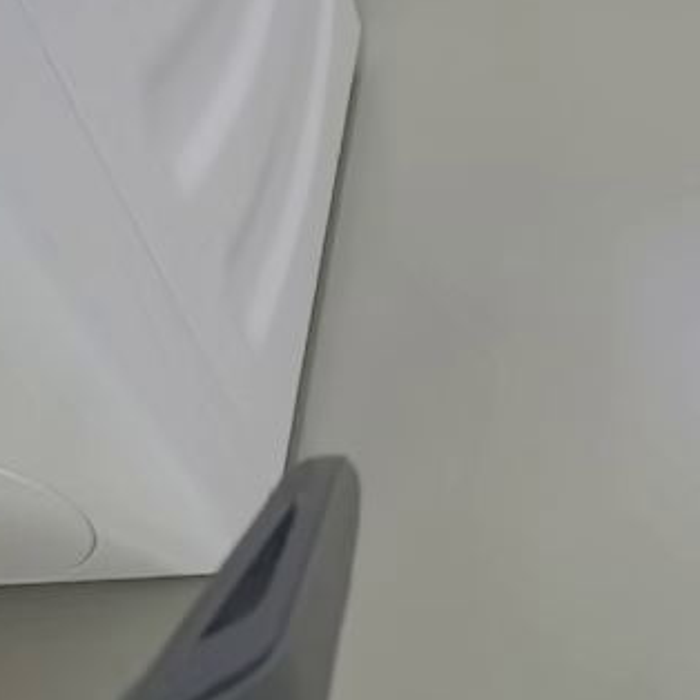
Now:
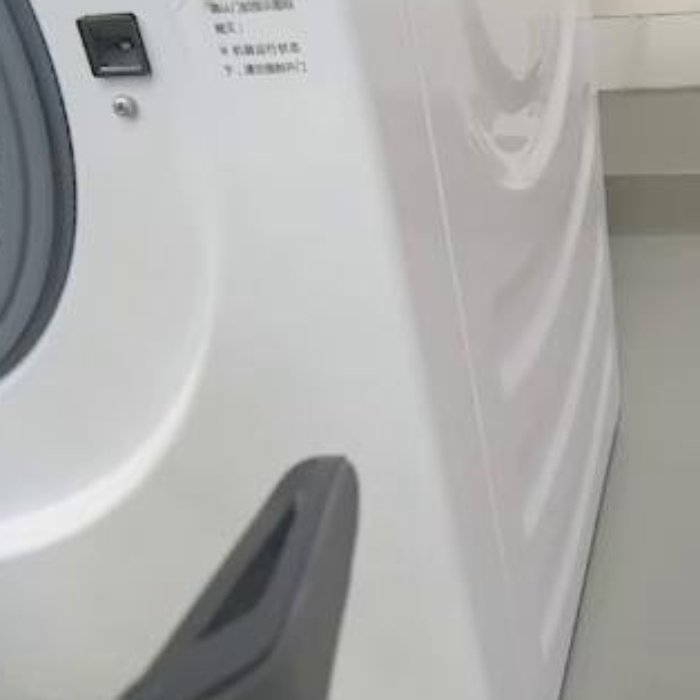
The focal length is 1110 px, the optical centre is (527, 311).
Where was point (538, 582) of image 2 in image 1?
[229, 257]
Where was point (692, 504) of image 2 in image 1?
[452, 145]
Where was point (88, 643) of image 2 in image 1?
out of view
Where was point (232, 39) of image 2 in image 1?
out of view
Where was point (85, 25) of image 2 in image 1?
out of view
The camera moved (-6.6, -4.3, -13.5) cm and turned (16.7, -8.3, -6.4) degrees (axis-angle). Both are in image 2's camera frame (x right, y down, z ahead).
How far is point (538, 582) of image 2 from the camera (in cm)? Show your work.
In image 1: (229, 257)
Lens distortion: small
Without the rotation = (229, 257) rotated by (-16.7, 8.3, 6.4) degrees = (381, 558)
Disparity in x = 381 - 538 = -157 px
Pixels from centre = 381 - 527 = -146 px
Depth = (focal length * move right - pixels from centre * move ahead) / disparity = (1110 * (-6.6) - (-146) * (-13.5)) / (-157) = (-7326 - 1971) / (-157) = -9297 / (-157) = 59.2 cm
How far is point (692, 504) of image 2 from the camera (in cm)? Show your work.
In image 1: (452, 145)
Lens distortion: small
Without the rotation = (452, 145) rotated by (-16.7, 8.3, 6.4) degrees = (615, 472)
Disparity in x = 615 - 692 = -77 px
Pixels from centre = 615 - 527 = 88 px
Depth = (focal length * move right - pixels from centre * move ahead) / disparity = (1110 * (-6.6) - 88 * (-13.5)) / (-77) = (-7326 - (-1188)) / (-77) = -6138 / (-77) = 79.7 cm
